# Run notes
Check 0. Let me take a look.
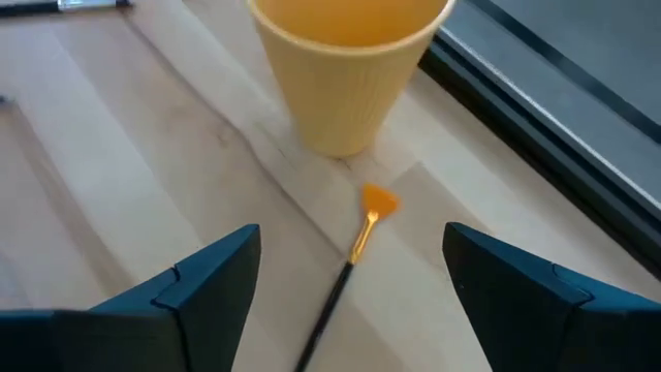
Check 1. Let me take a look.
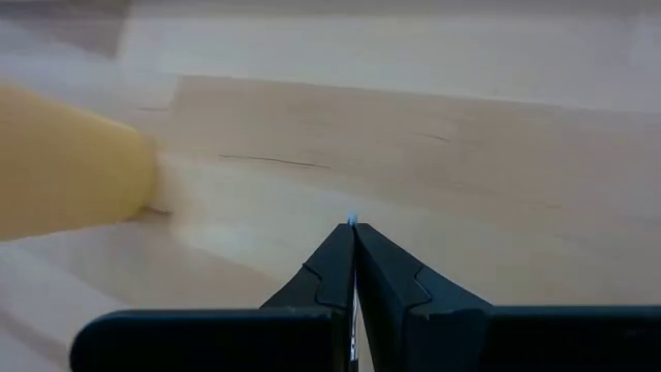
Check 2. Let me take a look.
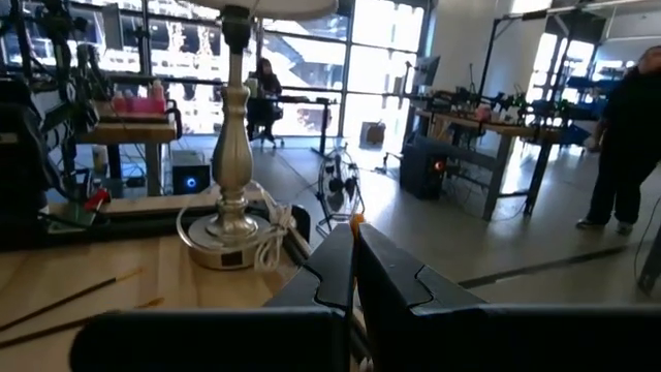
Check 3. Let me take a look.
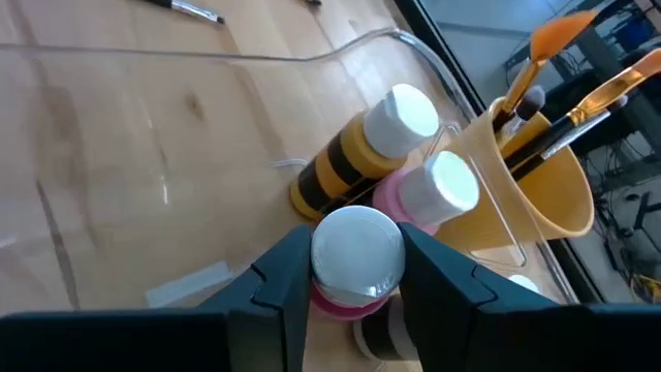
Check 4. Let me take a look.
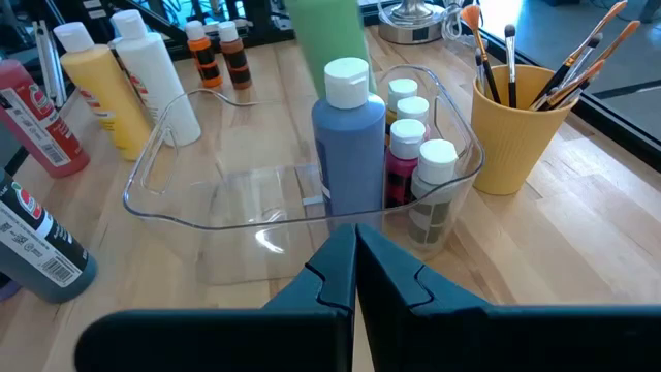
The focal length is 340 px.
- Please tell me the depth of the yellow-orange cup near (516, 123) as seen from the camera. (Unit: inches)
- 10.5 inches.
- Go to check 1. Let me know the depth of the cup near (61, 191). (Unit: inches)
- 5.6 inches.
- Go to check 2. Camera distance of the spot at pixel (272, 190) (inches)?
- 120.7 inches.
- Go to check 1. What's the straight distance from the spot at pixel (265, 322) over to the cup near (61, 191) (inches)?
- 6.0 inches.
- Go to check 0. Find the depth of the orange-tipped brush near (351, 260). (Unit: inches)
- 7.3 inches.
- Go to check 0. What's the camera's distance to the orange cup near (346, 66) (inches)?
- 4.7 inches.
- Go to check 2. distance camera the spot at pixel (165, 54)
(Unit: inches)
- 144.7 inches.
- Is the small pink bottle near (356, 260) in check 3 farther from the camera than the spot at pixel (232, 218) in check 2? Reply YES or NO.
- NO.
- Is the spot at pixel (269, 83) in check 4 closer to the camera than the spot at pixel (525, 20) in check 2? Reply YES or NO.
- YES.
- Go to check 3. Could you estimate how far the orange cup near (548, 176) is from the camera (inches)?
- 8.0 inches.
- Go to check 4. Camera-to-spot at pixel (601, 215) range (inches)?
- 12.2 inches.
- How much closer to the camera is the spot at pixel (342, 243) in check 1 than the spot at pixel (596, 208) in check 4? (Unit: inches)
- 8.9 inches.
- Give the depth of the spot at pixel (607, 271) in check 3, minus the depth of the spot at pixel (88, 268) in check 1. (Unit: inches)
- 76.0 inches.
